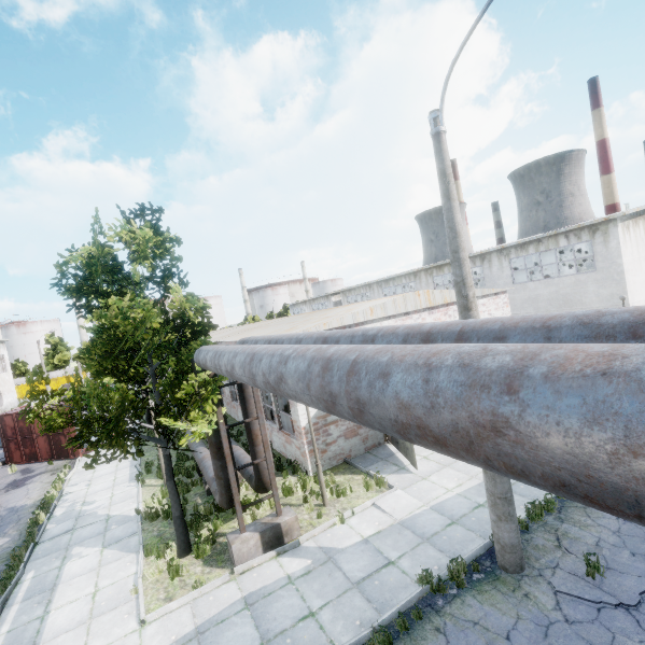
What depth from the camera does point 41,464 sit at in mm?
19305

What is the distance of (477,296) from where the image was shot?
55.5 ft

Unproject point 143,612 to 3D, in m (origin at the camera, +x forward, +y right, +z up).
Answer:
(7.11, -3.78, -6.13)

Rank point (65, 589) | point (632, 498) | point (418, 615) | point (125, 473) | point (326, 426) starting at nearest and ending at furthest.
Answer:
point (632, 498)
point (418, 615)
point (65, 589)
point (326, 426)
point (125, 473)

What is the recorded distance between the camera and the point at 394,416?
1846 millimetres

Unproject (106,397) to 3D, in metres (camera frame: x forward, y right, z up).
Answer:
(8.38, -5.37, -1.88)

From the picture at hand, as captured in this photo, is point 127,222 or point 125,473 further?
point 125,473

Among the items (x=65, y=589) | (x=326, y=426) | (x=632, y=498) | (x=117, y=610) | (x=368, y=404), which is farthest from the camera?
(x=326, y=426)

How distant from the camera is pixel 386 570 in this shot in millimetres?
7335

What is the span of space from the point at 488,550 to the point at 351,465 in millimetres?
5588

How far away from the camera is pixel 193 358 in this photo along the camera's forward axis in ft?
28.4

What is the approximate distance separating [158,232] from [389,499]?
961cm

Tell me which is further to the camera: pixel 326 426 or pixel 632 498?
pixel 326 426

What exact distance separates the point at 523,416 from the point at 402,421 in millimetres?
669

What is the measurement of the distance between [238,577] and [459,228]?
8.98m

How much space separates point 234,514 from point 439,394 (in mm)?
11112

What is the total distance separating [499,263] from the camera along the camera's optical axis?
93.4 feet

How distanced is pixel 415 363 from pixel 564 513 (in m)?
9.23

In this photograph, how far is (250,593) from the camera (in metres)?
7.31

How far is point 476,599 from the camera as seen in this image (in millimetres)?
6303

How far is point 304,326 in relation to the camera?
13.5 metres

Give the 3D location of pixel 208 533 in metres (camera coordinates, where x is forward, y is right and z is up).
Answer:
(9.52, -3.21, -5.94)

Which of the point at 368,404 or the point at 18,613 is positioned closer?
the point at 368,404
